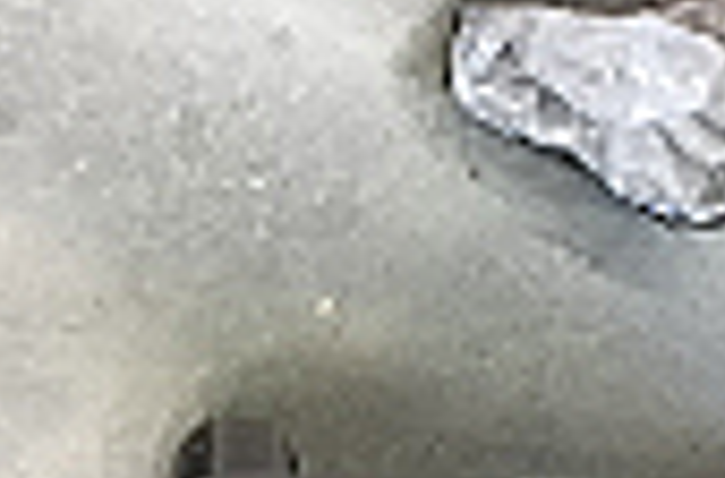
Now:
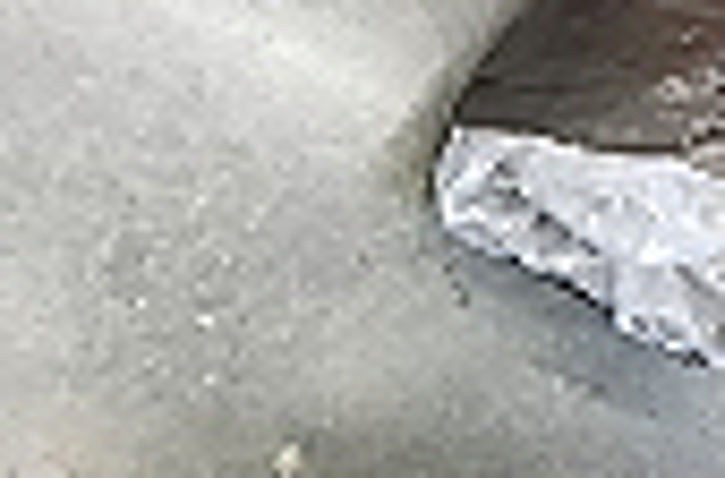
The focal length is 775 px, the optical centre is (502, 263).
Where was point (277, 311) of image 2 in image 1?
[315, 177]
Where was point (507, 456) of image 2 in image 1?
[516, 316]
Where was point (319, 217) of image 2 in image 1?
[351, 97]
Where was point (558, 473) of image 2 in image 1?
[561, 333]
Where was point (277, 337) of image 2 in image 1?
[314, 200]
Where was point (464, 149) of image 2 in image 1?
[474, 29]
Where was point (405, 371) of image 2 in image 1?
[426, 235]
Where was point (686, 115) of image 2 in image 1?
out of view
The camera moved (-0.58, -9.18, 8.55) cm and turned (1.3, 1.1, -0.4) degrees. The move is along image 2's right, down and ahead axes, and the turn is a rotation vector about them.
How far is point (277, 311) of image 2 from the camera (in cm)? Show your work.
Same point in image 1: (315, 177)
Lens distortion: small
Without the rotation = (315, 177) rotated by (-1.3, -1.1, 0.4) degrees = (300, 193)
Parallax in y = 193 - 311 = -118 px
Pixels from centre = 193 - 263 = -70 px
Depth = (focal length × move down - pixels from centre × move ahead) / parallax = (775 × (-9.18) - (-70) × 8.55) / (-118) = (-7114.5 - (-598.5)) / (-118) = -6516 / (-118) = 55.2 cm
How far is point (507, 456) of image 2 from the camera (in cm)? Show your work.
Same point in image 1: (516, 316)
Lens distortion: small
Without the rotation = (516, 316) rotated by (-1.3, -1.1, 0.4) degrees = (501, 334)
Parallax in y = 334 - 456 = -122 px
Pixels from centre = 334 - 263 = 71 px
Depth = (focal length × move down - pixels from centre × move ahead) / parallax = (775 × (-9.18) - 71 × 8.55) / (-122) = (-7114.5 - 607.05) / (-122) = -7721.55 / (-122) = 63.3 cm
